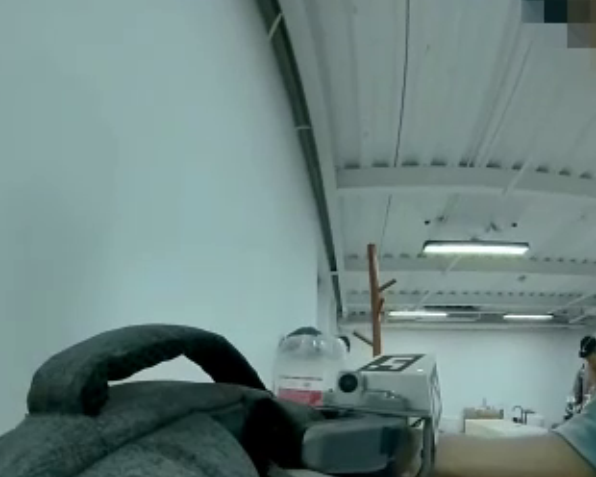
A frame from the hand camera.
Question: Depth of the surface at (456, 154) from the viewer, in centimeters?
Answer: ~237.2 cm

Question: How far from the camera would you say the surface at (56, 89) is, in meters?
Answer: ~0.284 m

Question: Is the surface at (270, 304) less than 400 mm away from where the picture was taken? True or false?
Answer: false

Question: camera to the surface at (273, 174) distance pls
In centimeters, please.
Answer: ~135.7 cm

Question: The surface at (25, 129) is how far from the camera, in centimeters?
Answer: ~24.1 cm

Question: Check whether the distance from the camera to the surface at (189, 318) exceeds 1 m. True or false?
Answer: false

